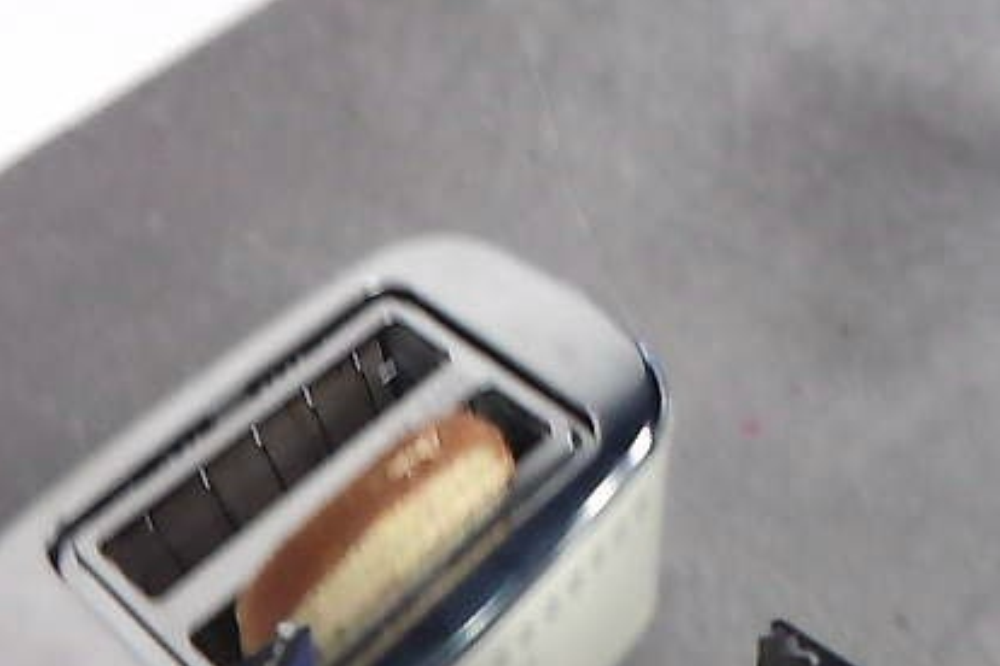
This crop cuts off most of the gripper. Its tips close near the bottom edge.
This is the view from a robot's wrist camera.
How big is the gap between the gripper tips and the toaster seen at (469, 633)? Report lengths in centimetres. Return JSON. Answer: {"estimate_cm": 22.6}
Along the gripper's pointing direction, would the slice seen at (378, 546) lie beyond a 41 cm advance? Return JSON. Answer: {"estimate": false}
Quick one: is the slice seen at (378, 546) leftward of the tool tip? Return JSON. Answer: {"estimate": true}
